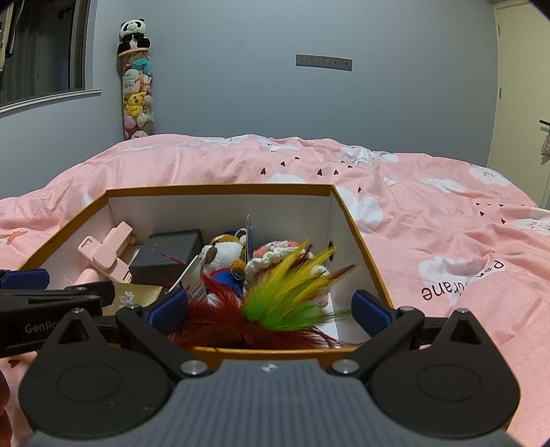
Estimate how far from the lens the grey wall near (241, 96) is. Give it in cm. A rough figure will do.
The depth is 179 cm.
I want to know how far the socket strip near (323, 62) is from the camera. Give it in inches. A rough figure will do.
Roughly 63 in.
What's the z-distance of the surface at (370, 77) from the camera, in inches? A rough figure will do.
Roughly 64 in from the viewpoint.
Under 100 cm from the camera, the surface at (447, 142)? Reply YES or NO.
NO
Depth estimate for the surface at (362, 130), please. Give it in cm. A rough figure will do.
Maybe 182 cm.
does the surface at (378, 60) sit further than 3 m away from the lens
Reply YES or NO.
NO
